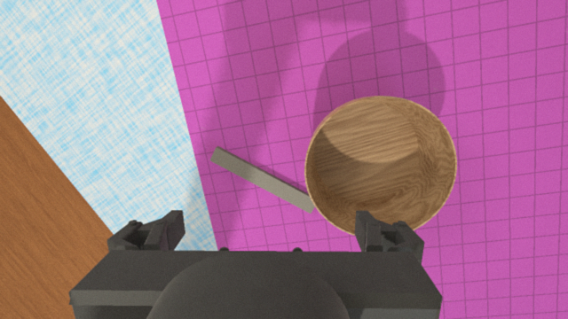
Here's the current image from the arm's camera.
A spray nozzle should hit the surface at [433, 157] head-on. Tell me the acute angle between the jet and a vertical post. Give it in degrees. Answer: 84°
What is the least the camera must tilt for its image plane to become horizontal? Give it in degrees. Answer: 15°
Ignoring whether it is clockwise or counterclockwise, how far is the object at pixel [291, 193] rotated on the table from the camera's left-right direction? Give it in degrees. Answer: 27°
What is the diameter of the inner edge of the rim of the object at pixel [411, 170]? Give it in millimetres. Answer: 118 mm
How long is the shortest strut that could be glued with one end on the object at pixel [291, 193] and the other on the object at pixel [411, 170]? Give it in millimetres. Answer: 17 mm
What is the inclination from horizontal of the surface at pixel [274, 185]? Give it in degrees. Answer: 1°
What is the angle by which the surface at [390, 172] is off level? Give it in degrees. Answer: 0°
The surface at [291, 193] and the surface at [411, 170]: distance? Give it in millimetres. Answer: 127 mm
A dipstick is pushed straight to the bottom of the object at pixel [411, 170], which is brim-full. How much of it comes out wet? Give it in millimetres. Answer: 67 mm
